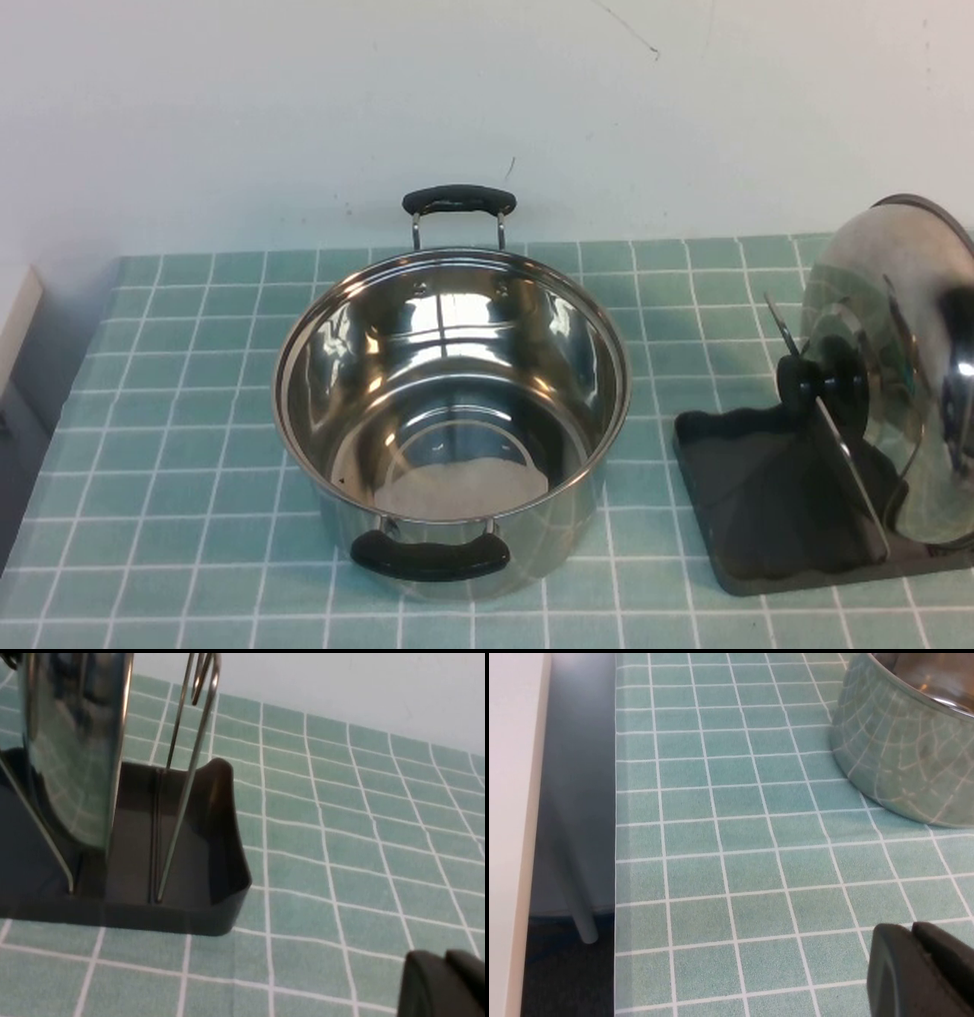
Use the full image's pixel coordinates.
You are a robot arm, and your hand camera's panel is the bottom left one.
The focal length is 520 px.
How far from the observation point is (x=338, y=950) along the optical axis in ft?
1.452

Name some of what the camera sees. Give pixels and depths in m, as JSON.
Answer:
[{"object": "rack", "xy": [200, 890], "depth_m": 0.454}]

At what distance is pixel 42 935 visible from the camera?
0.376 meters

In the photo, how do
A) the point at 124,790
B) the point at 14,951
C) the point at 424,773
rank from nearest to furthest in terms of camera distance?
the point at 14,951 → the point at 124,790 → the point at 424,773

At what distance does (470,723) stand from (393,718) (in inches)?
4.62

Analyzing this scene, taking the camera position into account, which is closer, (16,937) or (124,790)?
(16,937)

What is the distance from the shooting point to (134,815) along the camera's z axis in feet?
1.644

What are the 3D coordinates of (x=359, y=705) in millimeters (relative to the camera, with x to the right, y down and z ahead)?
(169, -188, 770)

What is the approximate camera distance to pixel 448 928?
1.647ft

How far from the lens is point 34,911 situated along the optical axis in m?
0.374

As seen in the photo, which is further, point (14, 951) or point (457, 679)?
point (457, 679)

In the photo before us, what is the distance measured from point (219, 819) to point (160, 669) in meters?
0.313

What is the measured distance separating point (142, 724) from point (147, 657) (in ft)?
0.408

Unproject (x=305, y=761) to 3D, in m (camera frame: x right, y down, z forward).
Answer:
(0.078, -0.092, 0.658)

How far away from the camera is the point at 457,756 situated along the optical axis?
794 millimetres

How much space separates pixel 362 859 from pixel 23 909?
12.99 inches

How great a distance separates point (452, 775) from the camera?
74.4 cm

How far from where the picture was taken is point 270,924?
0.443 metres
